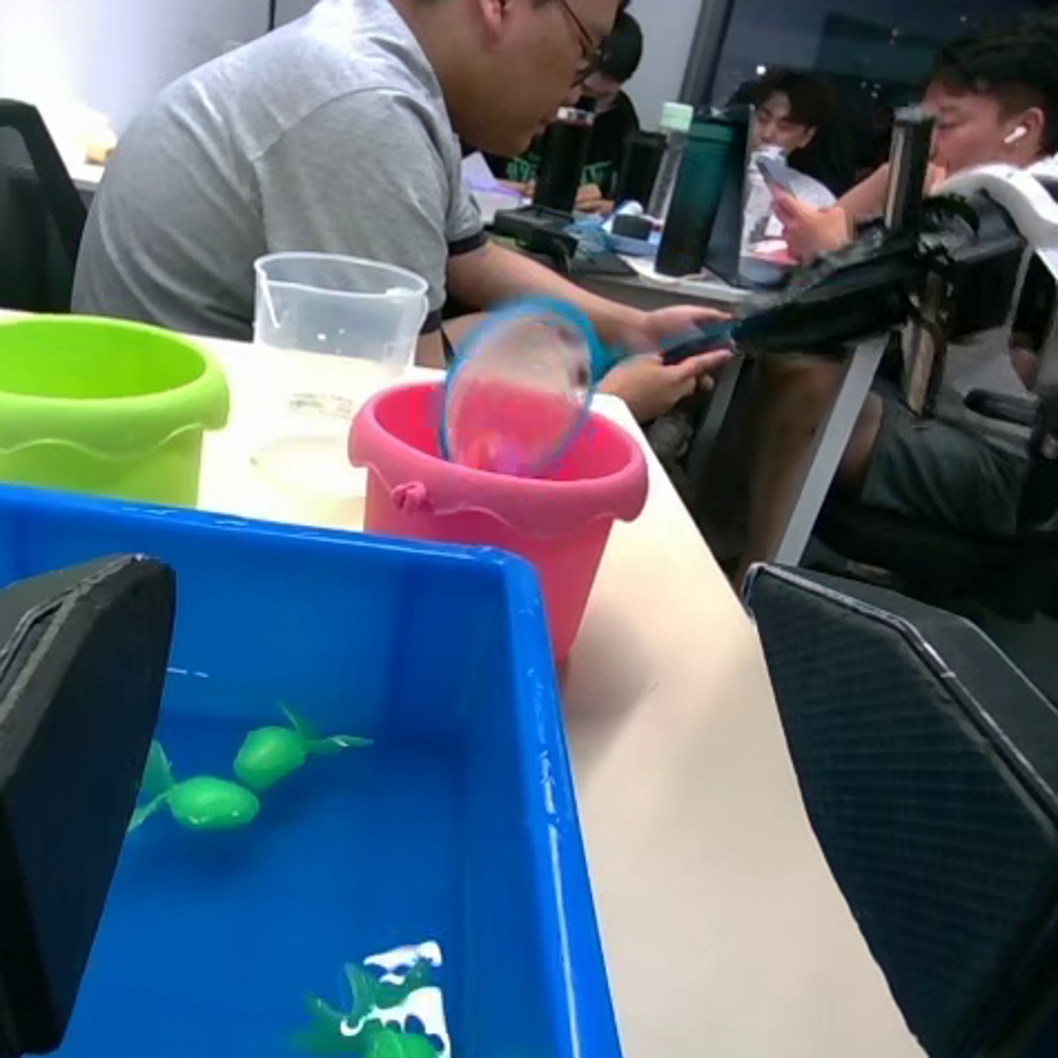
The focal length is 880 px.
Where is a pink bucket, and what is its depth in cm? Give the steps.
Pixel: (551, 522)
Edge pixels: (353, 423), (601, 549)
Apparent span = sqrt((601 - 353)**2 + (549 - 423)**2) = 278 px
True span ~ 10.3 cm
Distance from the camera = focal length * true span / apparent span = 880 * 10.3 / 278 = 32.6 cm
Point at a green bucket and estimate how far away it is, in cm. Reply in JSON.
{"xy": [116, 413], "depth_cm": 31.1}
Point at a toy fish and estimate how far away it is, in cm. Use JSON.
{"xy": [275, 751], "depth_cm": 26.7}
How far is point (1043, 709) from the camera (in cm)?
6.4
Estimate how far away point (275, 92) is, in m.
0.844
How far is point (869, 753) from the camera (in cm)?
7.4
